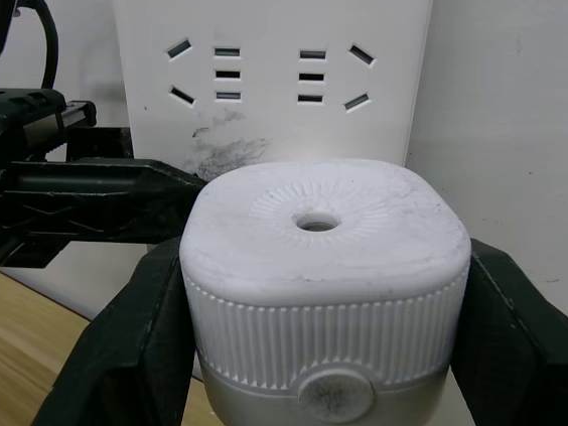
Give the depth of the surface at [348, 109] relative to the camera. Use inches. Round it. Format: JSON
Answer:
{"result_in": 4}
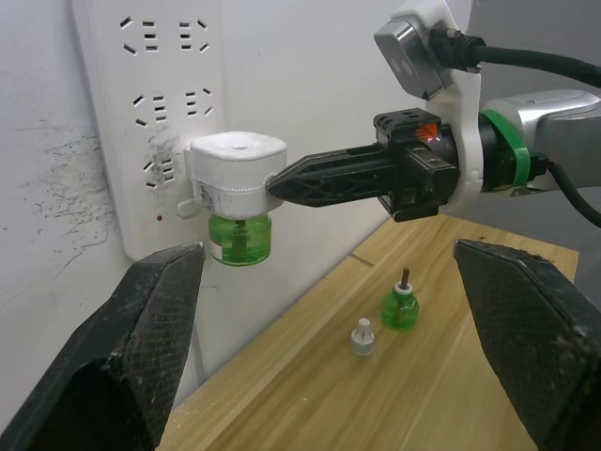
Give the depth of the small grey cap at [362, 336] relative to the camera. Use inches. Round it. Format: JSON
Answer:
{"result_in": 15}
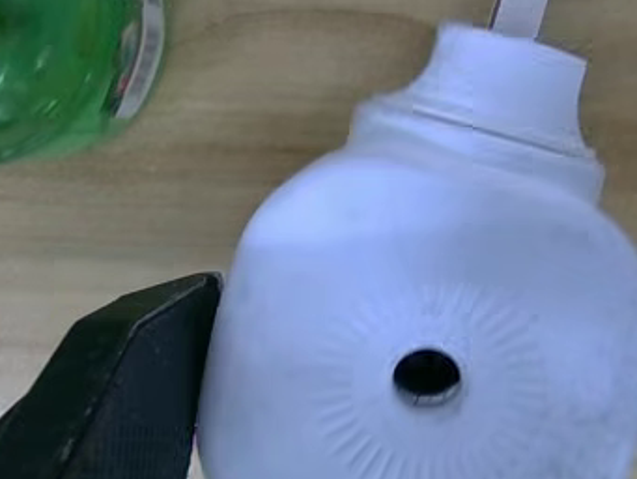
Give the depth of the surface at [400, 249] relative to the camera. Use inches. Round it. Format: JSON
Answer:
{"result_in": 3}
